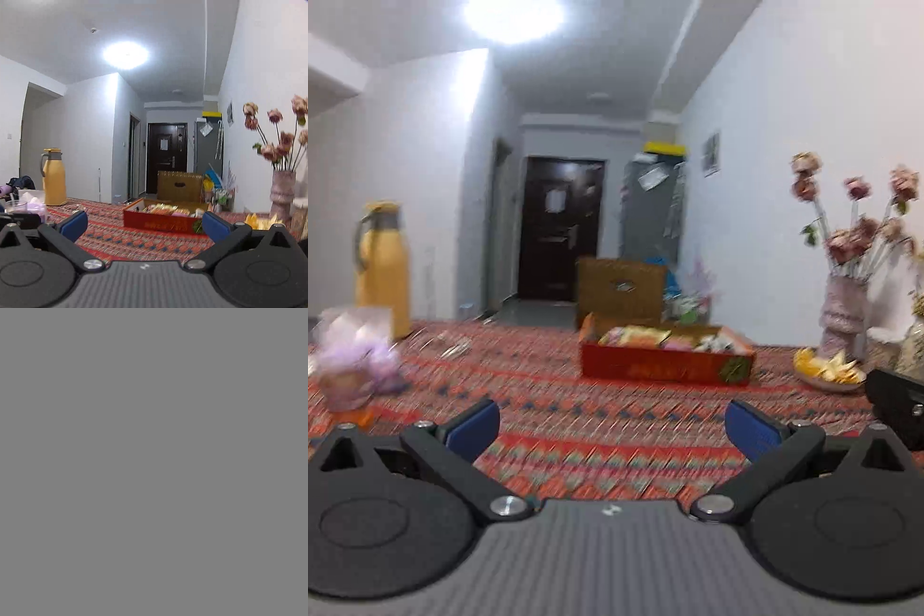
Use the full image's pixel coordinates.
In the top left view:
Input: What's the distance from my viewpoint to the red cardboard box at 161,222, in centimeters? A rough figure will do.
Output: About 58 cm.
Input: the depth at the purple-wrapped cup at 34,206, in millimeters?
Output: 544 mm from the camera.
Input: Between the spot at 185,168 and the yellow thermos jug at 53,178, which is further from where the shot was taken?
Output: The spot at 185,168 is more distant.
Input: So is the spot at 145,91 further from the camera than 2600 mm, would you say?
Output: Yes.
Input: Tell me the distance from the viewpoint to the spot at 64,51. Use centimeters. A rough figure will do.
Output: It's roughly 223 cm from the lens.
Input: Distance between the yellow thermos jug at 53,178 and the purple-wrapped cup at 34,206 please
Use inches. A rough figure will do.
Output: About 11 in apart.
